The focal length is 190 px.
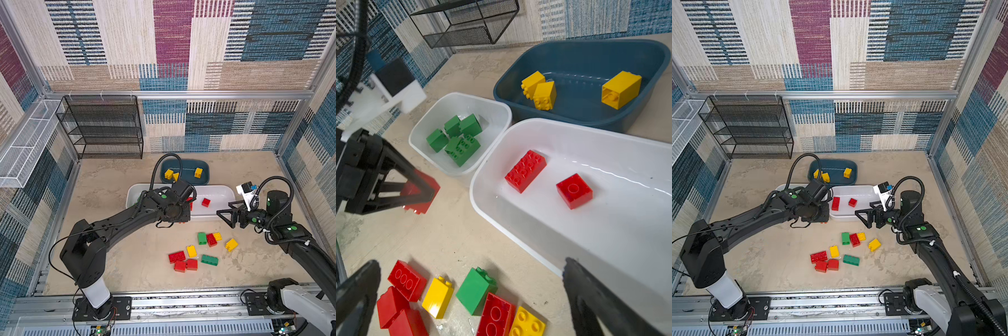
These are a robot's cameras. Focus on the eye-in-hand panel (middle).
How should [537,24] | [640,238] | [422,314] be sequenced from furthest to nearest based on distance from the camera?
[537,24] > [422,314] > [640,238]

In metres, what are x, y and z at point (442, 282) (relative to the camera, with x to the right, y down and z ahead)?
(-0.093, 0.160, 0.272)

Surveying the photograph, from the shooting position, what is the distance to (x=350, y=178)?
141 millimetres

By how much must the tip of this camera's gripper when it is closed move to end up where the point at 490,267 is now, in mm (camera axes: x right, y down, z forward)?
(-5, 87, 187)

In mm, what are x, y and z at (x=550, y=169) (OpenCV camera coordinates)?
(72, 1, 326)

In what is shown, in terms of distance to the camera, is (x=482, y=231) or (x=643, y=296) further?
(x=482, y=231)

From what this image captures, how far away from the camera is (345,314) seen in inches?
2.43

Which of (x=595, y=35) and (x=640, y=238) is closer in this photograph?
(x=640, y=238)

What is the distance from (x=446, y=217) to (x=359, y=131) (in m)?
0.225

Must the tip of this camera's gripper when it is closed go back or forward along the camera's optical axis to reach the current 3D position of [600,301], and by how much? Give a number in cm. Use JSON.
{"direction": "back", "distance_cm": 1.7}

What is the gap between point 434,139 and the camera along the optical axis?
43.8 centimetres

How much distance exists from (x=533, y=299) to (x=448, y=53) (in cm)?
86.3

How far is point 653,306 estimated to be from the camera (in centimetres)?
21.0

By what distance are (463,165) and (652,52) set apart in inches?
13.49

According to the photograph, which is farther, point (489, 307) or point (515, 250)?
point (515, 250)

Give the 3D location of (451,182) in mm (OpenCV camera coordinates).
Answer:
(-114, 28, 392)

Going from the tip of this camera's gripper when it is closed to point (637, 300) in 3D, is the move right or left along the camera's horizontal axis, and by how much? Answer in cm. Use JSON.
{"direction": "right", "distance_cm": 14.7}

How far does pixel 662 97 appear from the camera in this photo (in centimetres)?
32.9

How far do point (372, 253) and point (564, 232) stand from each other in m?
0.378

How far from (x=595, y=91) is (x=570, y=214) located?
0.747ft

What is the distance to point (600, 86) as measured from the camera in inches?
14.91

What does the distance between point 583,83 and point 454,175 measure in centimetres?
30.1

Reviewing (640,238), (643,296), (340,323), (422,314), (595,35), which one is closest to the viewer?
(340,323)

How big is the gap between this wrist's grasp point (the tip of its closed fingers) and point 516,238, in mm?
131

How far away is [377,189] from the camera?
169 millimetres

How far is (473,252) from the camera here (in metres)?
0.299

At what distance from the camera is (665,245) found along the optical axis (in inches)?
9.24
